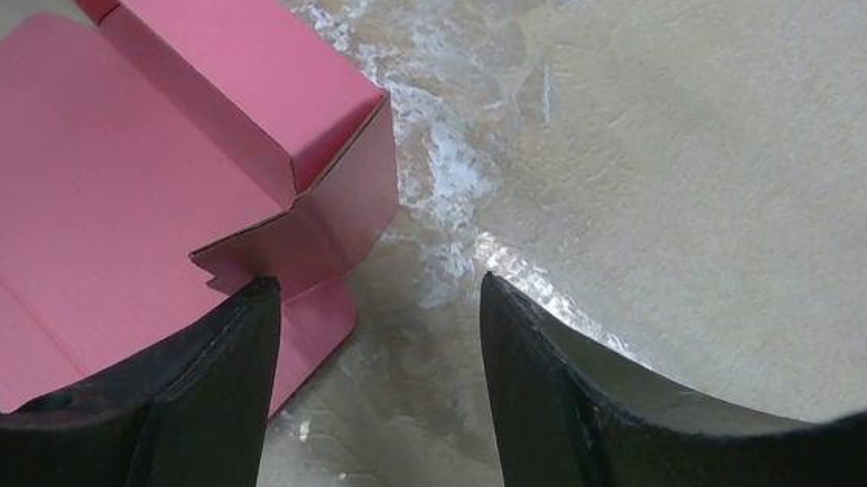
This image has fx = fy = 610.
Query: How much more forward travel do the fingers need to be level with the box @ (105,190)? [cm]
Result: around 5.6 cm
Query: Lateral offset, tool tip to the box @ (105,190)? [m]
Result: left by 0.092 m
